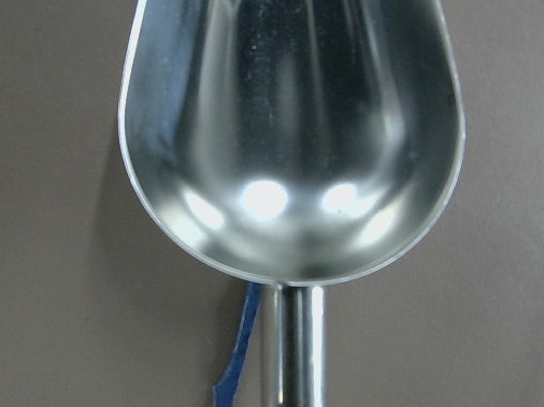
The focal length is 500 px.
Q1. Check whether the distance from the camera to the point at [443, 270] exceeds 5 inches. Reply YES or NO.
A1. YES.

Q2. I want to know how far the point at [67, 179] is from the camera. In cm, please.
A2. I'd estimate 19.9 centimetres.

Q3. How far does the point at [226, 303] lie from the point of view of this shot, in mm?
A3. I'd estimate 208 millimetres.

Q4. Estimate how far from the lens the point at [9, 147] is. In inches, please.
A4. About 7.7 inches.

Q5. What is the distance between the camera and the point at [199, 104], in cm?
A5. It's roughly 13.5 centimetres from the lens.

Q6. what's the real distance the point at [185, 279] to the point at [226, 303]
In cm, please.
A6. My estimate is 2.0 centimetres.

